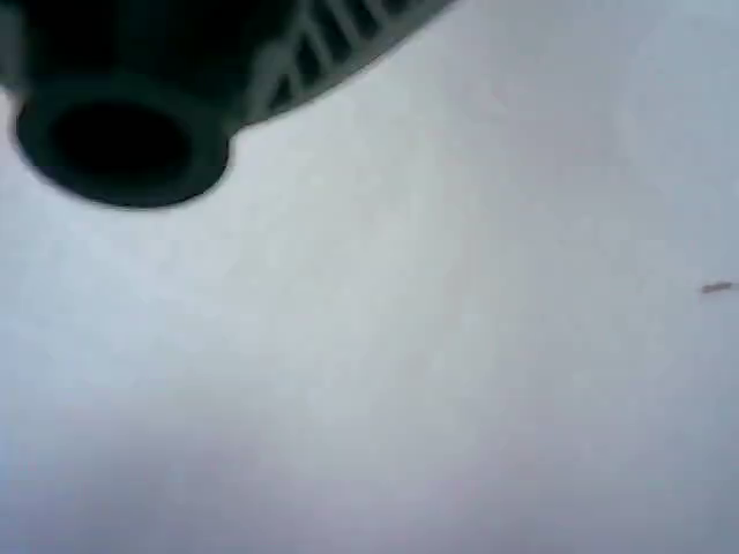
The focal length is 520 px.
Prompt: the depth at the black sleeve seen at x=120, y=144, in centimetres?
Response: 17.4 cm

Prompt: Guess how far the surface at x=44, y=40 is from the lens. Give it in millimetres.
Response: 173 mm

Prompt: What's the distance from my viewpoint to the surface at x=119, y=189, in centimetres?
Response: 17.5 cm

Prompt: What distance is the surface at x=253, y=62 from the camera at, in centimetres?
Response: 17.1 cm

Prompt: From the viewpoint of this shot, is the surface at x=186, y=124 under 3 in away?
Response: No

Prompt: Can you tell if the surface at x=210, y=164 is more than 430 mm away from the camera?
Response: No

